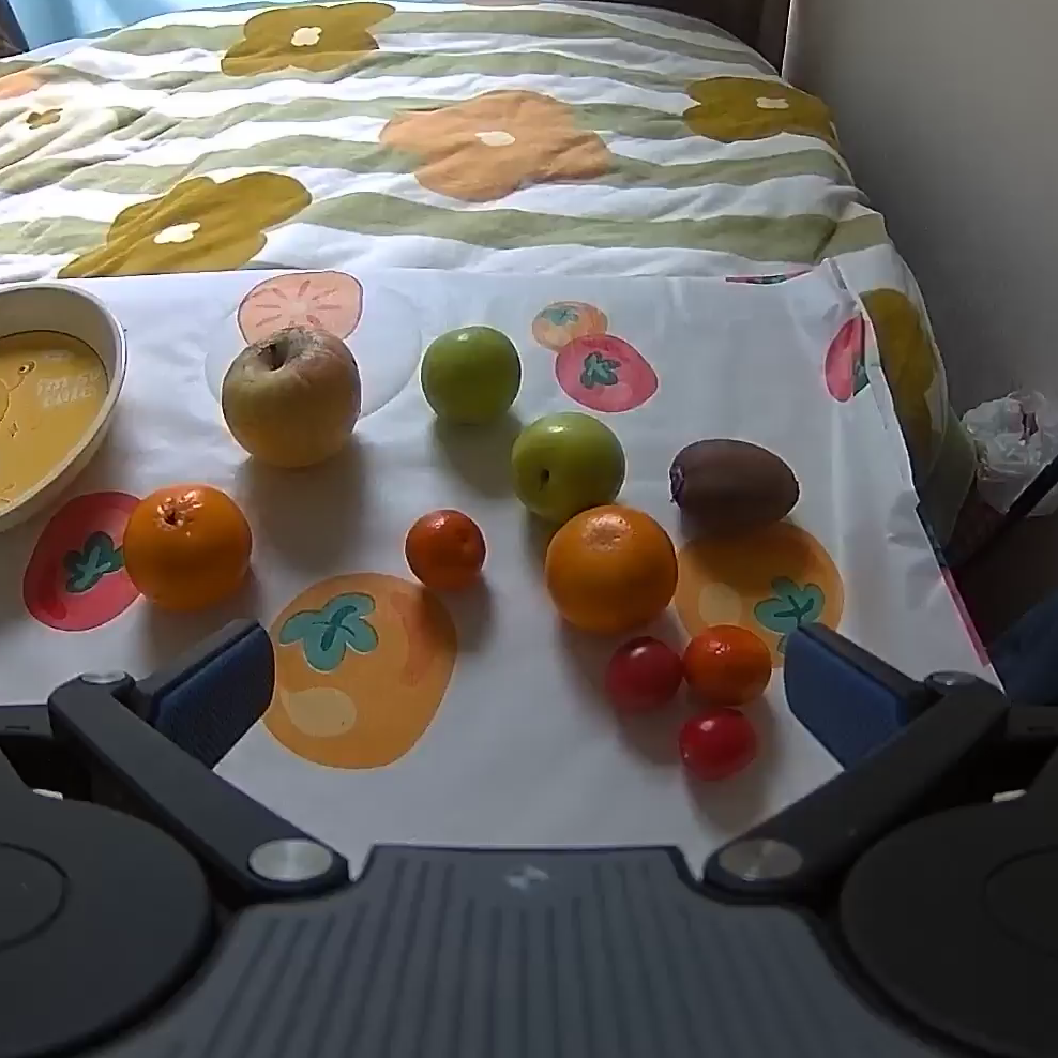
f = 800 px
i wonder if the tangerine at (x=610, y=567) is wider than 120 mm
(Y/N)

N.

To grasp the green fruit at (x=468, y=373), what opening width is needed? Roughly is fine. Reply in plain English.

Just about 53 mm.

what is distance of the green fruit at (x=468, y=373) to the camera
Roughly is fine. Reply in plain English.

Estimated at 417 mm.

